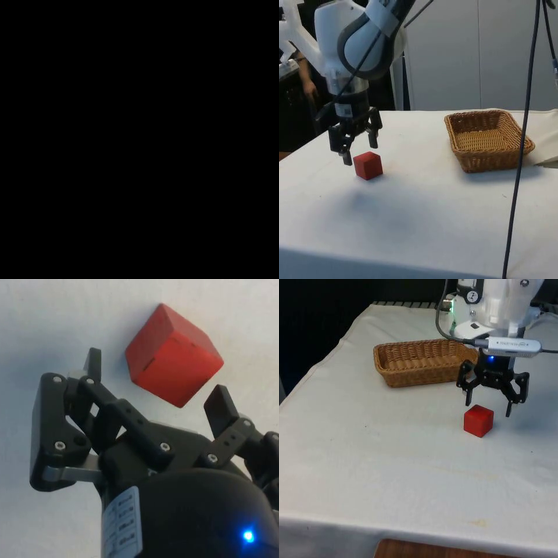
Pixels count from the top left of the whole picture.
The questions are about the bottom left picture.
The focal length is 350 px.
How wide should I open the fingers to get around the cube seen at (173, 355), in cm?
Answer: approx. 6.7 cm
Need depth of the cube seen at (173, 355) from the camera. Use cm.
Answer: approx. 24.5 cm
